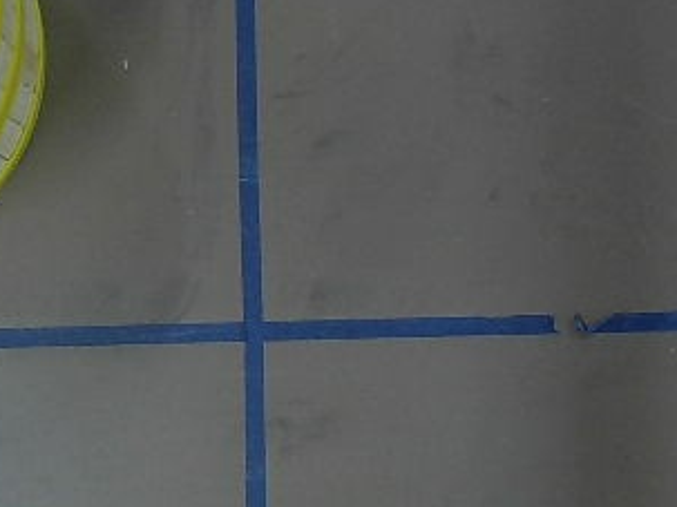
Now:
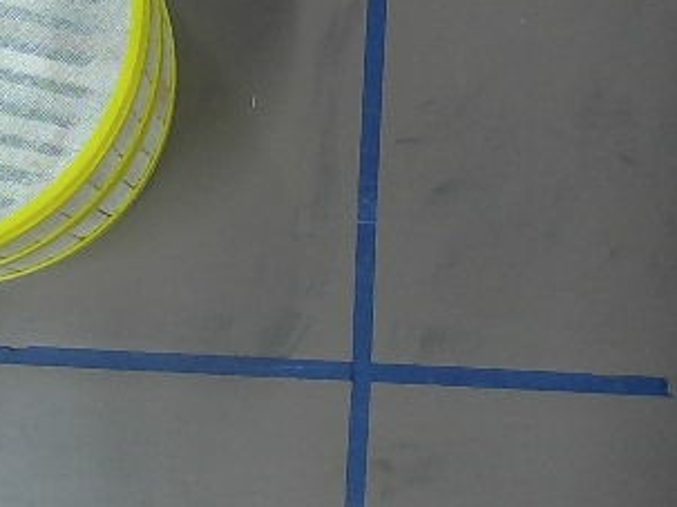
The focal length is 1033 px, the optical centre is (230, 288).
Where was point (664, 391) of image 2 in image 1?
[552, 329]
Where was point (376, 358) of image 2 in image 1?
[267, 316]
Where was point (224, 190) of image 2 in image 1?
[103, 157]
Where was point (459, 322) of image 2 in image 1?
[347, 275]
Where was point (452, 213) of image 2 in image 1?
[333, 166]
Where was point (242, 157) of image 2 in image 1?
[118, 122]
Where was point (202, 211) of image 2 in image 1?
[81, 179]
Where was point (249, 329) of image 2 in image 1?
[138, 297]
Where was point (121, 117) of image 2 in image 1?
out of view
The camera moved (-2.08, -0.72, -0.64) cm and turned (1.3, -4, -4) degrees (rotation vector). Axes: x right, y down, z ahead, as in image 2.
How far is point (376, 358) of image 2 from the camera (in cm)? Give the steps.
Match in image 1: (267, 316)
Lens distortion: small
Without the rotation = (267, 316) rotated by (-1.3, 4, 4) degrees = (337, 345)
Disparity in x = 337 - 376 = -39 px
Pixels from centre = 337 - 230 = 107 px
Depth = (focal length * move right - pixels from centre * move ahead) / disparity = (1033 * (-2.08) - 107 * (-0.64)) / (-39) = (-2148.64 - (-68.48)) / (-39) = -2080.16 / (-39) = 53.3 cm
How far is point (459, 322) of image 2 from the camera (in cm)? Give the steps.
Match in image 1: (347, 275)
Lens distortion: small
Without the rotation = (347, 275) rotated by (-1.3, 4, 4) degrees = (421, 309)
Disparity in x = 421 - 459 = -38 px
Pixels from centre = 421 - 230 = 191 px
Depth = (focal length * move right - pixels from centre * move ahead) / disparity = (1033 * (-2.08) - 191 * (-0.64)) / (-38) = (-2148.64 - (-122.24)) / (-38) = -2026.4 / (-38) = 53.3 cm
